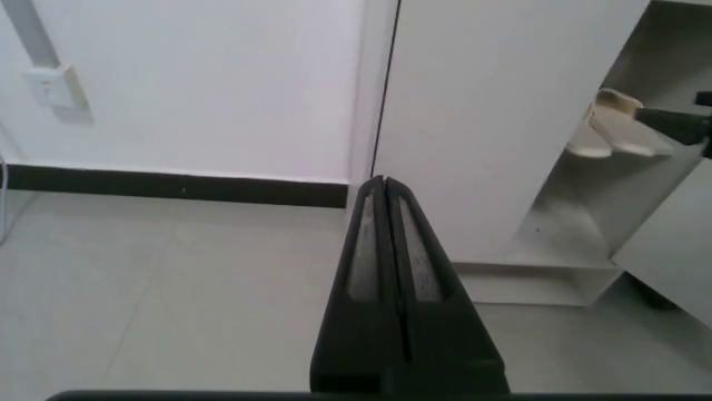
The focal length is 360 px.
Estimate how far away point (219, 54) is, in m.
0.709
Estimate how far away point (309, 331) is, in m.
0.723
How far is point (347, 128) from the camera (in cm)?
82.4
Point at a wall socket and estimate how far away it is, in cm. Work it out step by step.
Location: (56, 88)
Endpoints: (53, 68), (57, 105)
Apparent size = sqrt((57 - 53)^2 + (105 - 68)^2) = 37 px
Actual size ≈ 7.5 cm
Depth = focal length * actual size / apparent size = 360 * 7.5 / 37 = 73.0 cm
